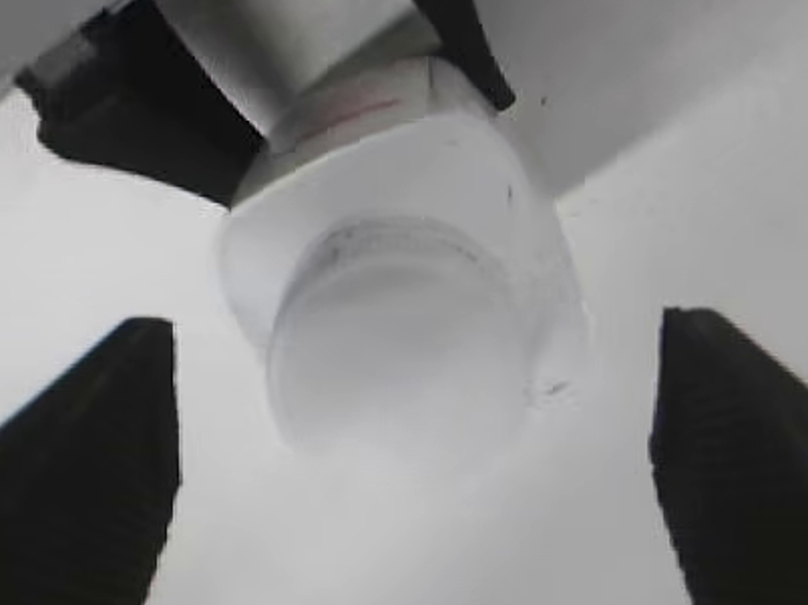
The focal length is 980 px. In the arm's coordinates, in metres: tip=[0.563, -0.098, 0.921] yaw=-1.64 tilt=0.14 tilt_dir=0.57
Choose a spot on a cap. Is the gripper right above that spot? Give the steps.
Cap: pixel (394, 336)
Going straight down, the gripper lands at: (430, 289)
Error right in the picture ≈ -0.006 m
Error up in the picture ≈ -0.007 m
Picture right, in the arm's axes = (cos(yaw), sin(yaw)) = (cos(-1.64), sin(-1.64)) = (-0.069, -0.998)
Picture up, in the arm's axes = (-sin(yaw), cos(yaw)) = (0.998, -0.069)
Move = error right × picture right + error up × picture up = -0.006 × (-0.069, -0.998) + (-0.007) × (0.998, -0.069) = (-0.007, 0.006) m
Goal = tip + move = (0.563, -0.098) + (-0.007, 0.006) = (0.556, -0.092) m
Length of the move = √((-0.007)² + 0.006²) = 0.009 m
Lined up (within 0.02 m)? 0.009 < 0.02, so yes
